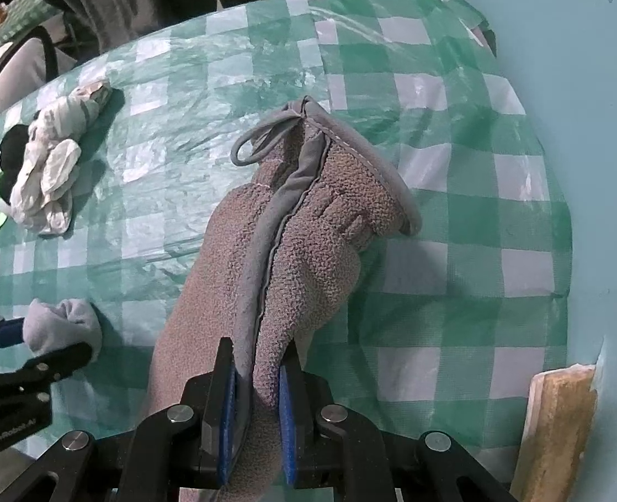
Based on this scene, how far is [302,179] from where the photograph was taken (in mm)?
130

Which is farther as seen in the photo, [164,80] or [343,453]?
[164,80]

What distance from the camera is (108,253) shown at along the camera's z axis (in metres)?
0.214

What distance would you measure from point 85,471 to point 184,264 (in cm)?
16.4

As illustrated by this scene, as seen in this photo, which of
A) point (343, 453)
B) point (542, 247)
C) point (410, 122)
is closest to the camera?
point (343, 453)

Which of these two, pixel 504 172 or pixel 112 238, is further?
pixel 112 238

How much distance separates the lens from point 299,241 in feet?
0.405

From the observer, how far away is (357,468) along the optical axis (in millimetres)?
58

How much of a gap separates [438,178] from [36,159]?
28.8 cm

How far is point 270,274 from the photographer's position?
11.9 centimetres

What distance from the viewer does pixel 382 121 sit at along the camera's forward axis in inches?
7.89

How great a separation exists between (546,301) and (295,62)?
0.741 ft

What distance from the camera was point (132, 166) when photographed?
0.223m

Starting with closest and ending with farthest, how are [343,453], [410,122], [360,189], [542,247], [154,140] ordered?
[343,453] → [360,189] → [542,247] → [410,122] → [154,140]

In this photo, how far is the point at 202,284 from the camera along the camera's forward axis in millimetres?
140

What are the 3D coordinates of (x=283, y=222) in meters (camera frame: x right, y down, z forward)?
(-0.009, -0.010, 0.126)

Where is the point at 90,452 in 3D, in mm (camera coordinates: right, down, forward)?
(-46, 45, 53)

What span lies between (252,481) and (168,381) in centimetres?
6.6

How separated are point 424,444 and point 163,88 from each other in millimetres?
278

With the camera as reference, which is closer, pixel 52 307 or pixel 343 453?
pixel 343 453

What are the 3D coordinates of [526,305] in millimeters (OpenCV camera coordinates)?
(130, 30, 168)

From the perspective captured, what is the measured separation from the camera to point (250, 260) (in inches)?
4.77

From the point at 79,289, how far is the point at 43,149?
0.117m
